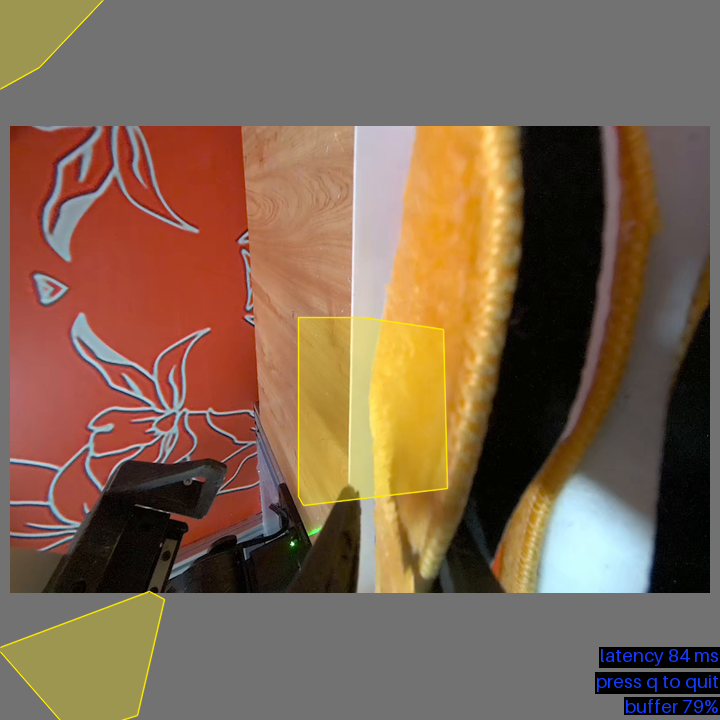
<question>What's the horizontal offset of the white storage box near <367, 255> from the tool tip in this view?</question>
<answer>1.1 centimetres left</answer>
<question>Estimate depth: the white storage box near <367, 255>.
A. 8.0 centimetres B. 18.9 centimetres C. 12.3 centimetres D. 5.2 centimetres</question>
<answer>C</answer>
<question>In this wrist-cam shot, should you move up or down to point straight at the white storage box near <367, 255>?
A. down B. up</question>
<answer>B</answer>
